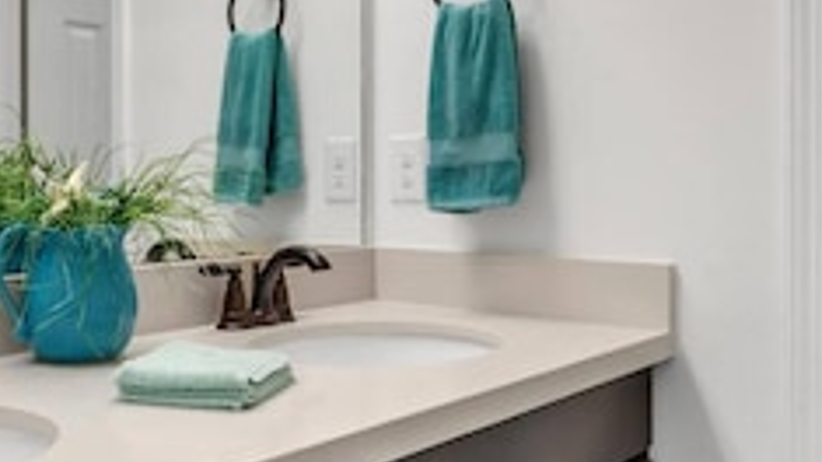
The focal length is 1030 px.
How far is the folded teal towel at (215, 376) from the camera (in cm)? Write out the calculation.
Edges: (118, 370), (292, 384)
Physical size ~ 17.8 cm
Apparent size = sqrt((292 - 118)**2 + (384 - 370)**2) = 175 px
Depth = focal length * physical size / apparent size = 1030 * 17.8 / 175 = 104.8 cm
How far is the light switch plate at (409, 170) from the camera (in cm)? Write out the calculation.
Edges: (407, 135), (407, 206)
Physical size ~ 13.1 cm
Apparent size = 206 - 135 = 71 px
Depth = focal length * physical size / apparent size = 1030 * 13.1 / 71 = 190.0 cm
